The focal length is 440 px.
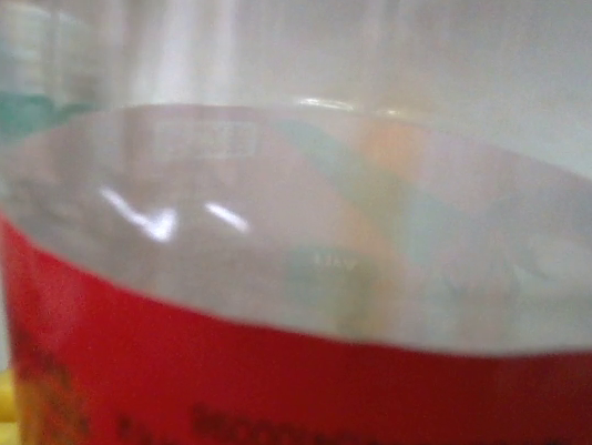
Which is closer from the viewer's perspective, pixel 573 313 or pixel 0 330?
pixel 573 313

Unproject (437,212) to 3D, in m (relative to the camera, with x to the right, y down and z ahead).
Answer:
(0.041, -0.003, 0.130)

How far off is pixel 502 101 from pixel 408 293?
61 mm

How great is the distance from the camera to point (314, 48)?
0.140 m

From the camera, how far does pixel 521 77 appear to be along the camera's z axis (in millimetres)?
120

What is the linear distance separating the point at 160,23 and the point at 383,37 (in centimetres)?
8.3

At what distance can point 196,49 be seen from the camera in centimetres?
15.5

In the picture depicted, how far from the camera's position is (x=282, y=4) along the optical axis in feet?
0.465

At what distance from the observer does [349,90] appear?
0.137m

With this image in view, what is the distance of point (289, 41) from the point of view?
14.2 cm

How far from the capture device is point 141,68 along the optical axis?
161 millimetres

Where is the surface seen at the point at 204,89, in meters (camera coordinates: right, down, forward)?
(-0.034, -0.049, 0.157)

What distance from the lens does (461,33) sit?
12.5cm

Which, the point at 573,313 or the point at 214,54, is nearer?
the point at 573,313

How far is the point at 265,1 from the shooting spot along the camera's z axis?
14.3 centimetres

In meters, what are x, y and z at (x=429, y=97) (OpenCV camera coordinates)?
(0.039, -0.037, 0.129)

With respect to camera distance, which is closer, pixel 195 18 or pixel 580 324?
pixel 580 324

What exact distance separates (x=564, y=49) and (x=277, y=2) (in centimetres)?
8.5

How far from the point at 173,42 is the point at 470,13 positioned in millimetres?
101

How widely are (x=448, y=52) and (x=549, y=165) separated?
42mm

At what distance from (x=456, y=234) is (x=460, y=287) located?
0.016m
